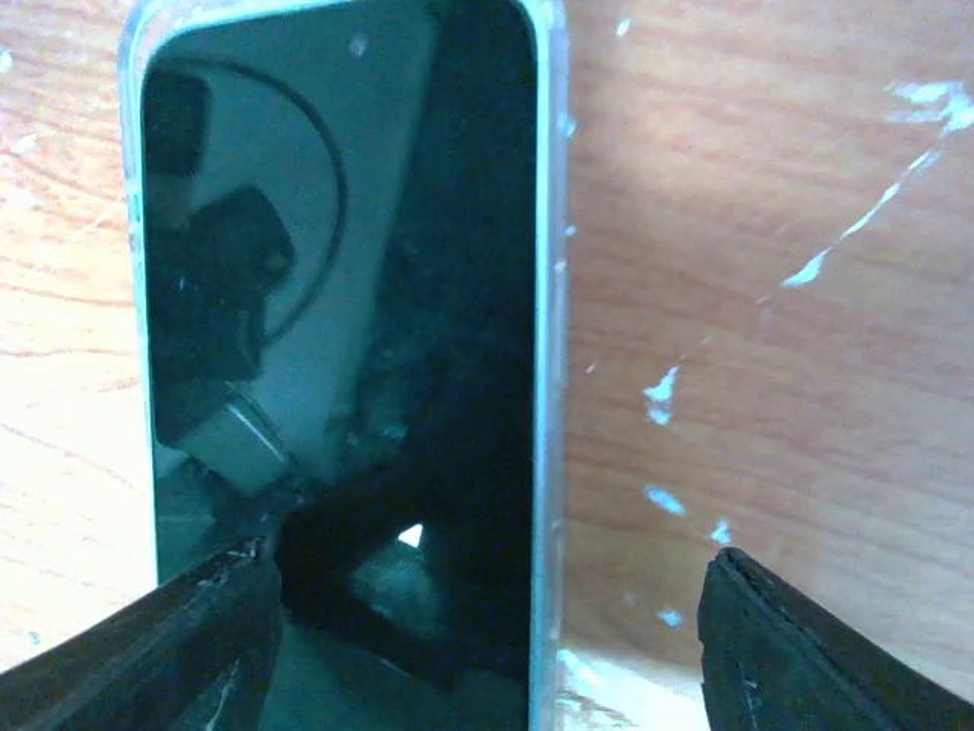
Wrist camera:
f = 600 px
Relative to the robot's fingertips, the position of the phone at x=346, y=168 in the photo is higher.
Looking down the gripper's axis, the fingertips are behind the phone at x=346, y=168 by 2.4 cm.
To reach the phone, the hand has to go left.
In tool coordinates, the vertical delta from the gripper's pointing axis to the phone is 5.7 cm up.
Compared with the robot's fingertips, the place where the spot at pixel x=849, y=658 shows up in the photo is lower.
